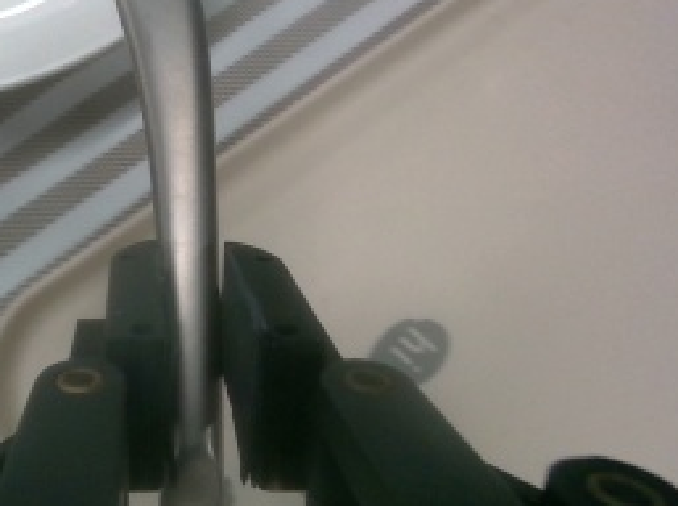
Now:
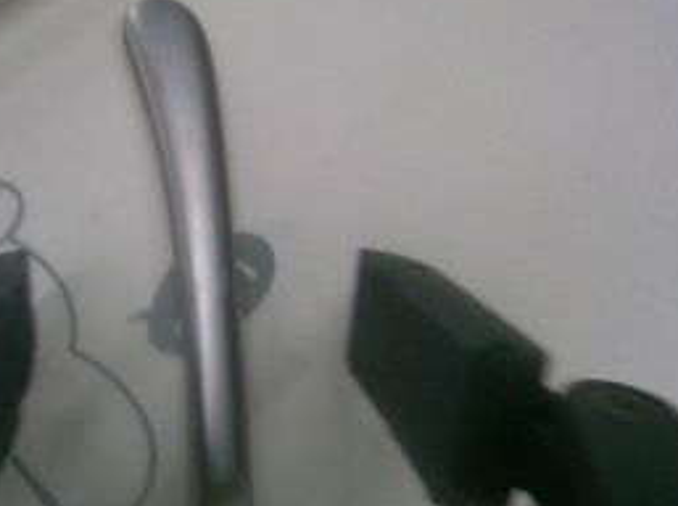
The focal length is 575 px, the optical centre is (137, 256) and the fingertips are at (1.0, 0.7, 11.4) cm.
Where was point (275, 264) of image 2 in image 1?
[448, 342]
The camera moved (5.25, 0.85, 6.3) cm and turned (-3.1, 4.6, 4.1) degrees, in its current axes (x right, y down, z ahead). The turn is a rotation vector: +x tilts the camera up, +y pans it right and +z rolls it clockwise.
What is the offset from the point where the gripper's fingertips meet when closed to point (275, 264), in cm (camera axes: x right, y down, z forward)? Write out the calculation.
In image 1: (448, 342)
Lens distortion: small
Without the rotation = (448, 342) rotated by (3.1, -4.6, -4.1) degrees = (393, 288)
Shift in x = 393 - 275 = 118 px
Pixels from centre = 393 - 137 = 256 px
Depth = (focal length * move right - pixels from centre * move ahead) / shift = (575 * 5.25 - 256 * 6.3) / 118 = (3018.75 - 1612.8) / 118 = 1405.95 / 118 = 11.9 cm
Right of the camera = (x - centre x) * depth / focal length = (275 - 137) * 11.9 / 575 = 2.9 cm
Down from the camera = (y - centre y) * depth / focal length = (264 - 256) * 11.9 / 575 = 0.2 cm
From the fingertips = (right, down, depth) - fingertips = (2.9, 0.2, 11.9) - (1.0, 0.7, 11.4) = (1.9, -0.5, 0.5) cm
Between the fingers? maybe
